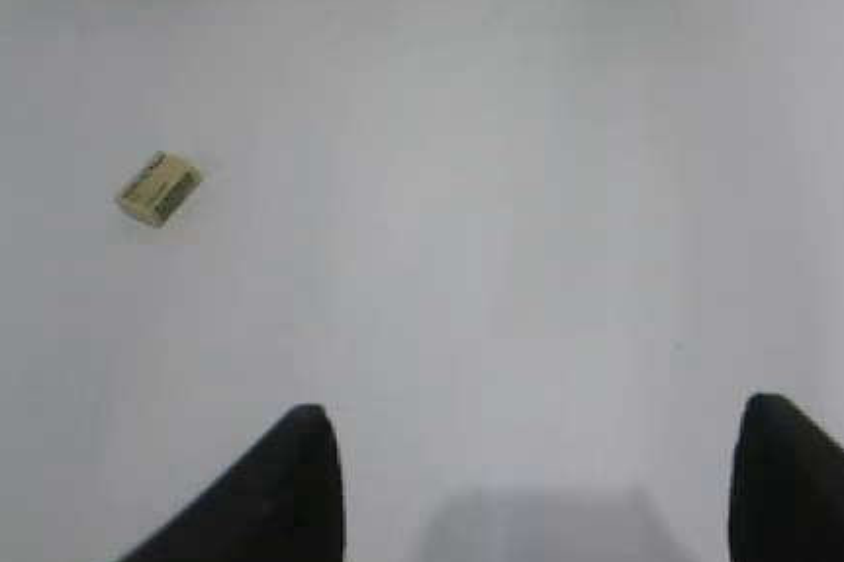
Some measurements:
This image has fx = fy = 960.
**Question:** If one arm comes in from the left edge of the photo and another from the right, which arm is nearer to the yellow eraser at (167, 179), right or left?
a: left
b: right
**Answer:** a

**Question:** Should a planner that only sees the right half of the picture be able to grasp the yellow eraser?
a: no
b: yes
**Answer:** a

